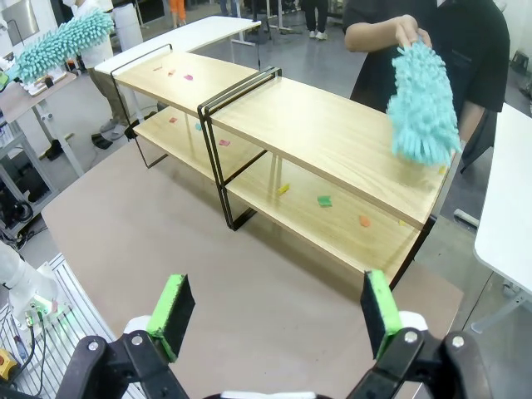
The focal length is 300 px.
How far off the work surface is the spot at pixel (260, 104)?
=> 0.338 m
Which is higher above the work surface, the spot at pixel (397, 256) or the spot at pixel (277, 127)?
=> the spot at pixel (277, 127)
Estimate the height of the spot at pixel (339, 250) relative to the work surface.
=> 0.159 m
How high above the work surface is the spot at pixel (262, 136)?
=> 0.336 m
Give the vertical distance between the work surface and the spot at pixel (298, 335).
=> 0.000 m
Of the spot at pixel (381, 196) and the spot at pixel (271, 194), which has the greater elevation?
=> the spot at pixel (381, 196)
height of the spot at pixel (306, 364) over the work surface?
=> 0.000 m
